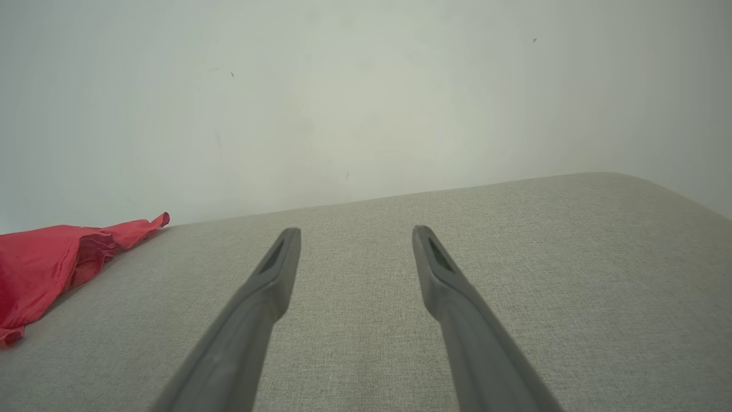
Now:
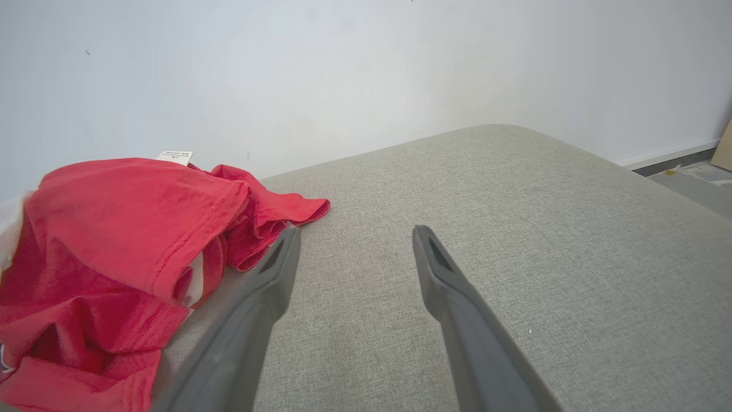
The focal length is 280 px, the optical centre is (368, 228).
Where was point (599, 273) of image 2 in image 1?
out of view
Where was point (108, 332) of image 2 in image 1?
hidden
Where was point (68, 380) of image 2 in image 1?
hidden
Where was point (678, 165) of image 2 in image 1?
out of view
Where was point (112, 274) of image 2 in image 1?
hidden
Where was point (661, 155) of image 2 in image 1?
out of view
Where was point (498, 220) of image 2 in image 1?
[640, 288]
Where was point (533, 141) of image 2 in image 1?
[669, 200]
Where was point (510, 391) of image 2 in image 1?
on the gripper
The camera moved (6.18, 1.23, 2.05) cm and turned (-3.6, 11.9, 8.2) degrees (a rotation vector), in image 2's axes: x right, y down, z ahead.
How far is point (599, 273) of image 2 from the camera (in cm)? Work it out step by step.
Same point in image 1: out of view, so can't triangulate
Depth ~ 18.6 cm
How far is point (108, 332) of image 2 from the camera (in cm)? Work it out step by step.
Same point in image 1: hidden, so can't triangulate
Depth ~ 18.2 cm
